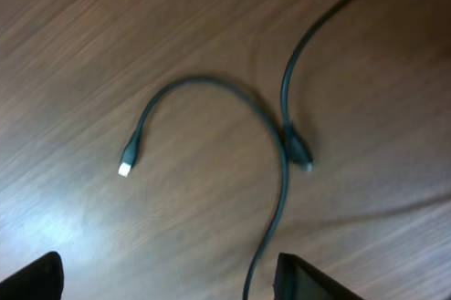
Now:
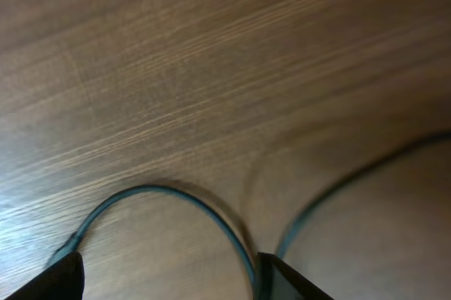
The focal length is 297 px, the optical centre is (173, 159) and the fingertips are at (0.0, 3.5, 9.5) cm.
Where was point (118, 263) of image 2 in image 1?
[172, 147]
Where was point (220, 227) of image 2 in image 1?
[239, 98]
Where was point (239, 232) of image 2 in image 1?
[254, 96]
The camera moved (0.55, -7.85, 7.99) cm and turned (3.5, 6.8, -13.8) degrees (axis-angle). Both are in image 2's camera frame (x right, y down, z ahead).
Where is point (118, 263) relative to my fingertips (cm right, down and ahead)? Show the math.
In image 1: (172, 147)
Lens distortion: small
Corrected for the turn = (172, 147) rotated by (-3.5, -6.8, 13.8) degrees = (138, 161)
Disparity in y = 161 - 263 = -102 px
Pixels from centre = 161 - 159 = 2 px
Depth = (focal length · move down - pixels from centre · move ahead) / disparity = (297 · (-7.85) - 2 · 7.99) / (-102) = (-2331.45 - 15.98) / (-102) = -2347.43 / (-102) = 23.0 cm
Right of the camera = (x - centre x) · depth / focal length = (118 - 173) · 23.0 / 297 = -4.3 cm
Down from the camera = (y - centre y) · depth / focal length = (263 - 159) · 23.0 / 297 = 8.1 cm
Offset = (right, down, depth) - fingertips = (-4.3, 8.1, 23.0) - (0.0, 3.5, 9.5) = (-4.3, 4.6, 13.5) cm
If I closed now, would that point be between the fingertips? no
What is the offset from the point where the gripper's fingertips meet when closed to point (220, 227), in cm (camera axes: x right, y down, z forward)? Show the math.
In image 1: (239, 98)
Lens distortion: small
Corrected for the turn = (239, 98) rotated by (-3.5, -6.8, 13.8) degrees = (213, 130)
Disparity in y = 130 - 227 = -97 px
Pixels from centre = 130 - 159 = -29 px
Depth = (focal length · move down - pixels from centre · move ahead) / disparity = (297 · (-7.85) - (-29) · 7.99) / (-97) = (-2331.45 - (-231.71)) / (-97) = -2099.74 / (-97) = 21.6 cm
Right of the camera = (x - centre x) · depth / focal length = (220 - 173) · 21.6 / 297 = 3.4 cm
Down from the camera = (y - centre y) · depth / focal length = (227 - 159) · 21.6 / 297 = 4.9 cm
Offset = (right, down, depth) - fingertips = (3.4, 4.9, 21.6) - (0.0, 3.5, 9.5) = (3.4, 1.4, 12.1) cm
If I closed now, would that point be between the fingertips? no
